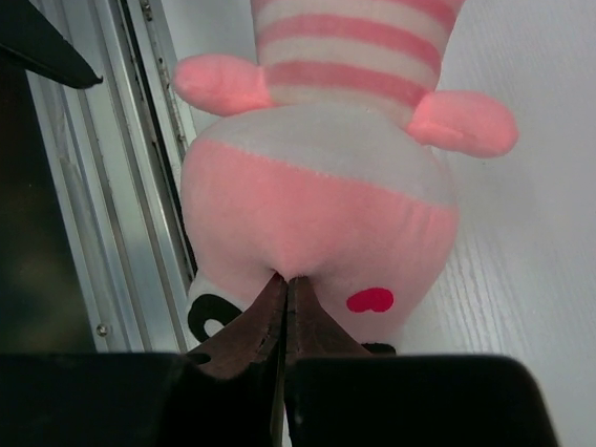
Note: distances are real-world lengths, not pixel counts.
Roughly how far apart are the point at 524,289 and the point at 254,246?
208 millimetres

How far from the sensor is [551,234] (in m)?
0.262

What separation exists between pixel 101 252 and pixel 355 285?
0.853ft

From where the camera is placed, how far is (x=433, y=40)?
162mm

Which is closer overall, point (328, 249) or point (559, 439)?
point (328, 249)

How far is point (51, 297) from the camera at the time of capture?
0.342m

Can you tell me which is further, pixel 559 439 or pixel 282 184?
pixel 559 439

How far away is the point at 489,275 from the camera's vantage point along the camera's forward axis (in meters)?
0.270

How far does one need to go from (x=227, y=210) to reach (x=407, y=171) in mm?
64

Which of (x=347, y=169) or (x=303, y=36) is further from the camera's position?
(x=303, y=36)

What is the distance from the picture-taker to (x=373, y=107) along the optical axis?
6.12 inches

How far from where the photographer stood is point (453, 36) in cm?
27.7

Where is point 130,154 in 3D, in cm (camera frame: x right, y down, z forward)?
(-13.2, -5.4, 33.0)

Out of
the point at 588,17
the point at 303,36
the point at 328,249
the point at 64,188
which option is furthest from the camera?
the point at 64,188

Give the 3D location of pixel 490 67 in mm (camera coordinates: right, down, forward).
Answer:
(128, -103, 272)

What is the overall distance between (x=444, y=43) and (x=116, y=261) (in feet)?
0.921

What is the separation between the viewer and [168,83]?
12.79 inches

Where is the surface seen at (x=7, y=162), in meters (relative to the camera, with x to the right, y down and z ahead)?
(-0.245, -0.052, 0.352)

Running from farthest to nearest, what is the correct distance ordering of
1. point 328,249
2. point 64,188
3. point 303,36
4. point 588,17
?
point 64,188, point 588,17, point 303,36, point 328,249

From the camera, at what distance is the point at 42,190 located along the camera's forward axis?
1.130 feet

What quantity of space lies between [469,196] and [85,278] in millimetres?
299

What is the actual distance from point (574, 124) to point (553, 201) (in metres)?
0.051

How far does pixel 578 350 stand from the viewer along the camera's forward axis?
25.8cm
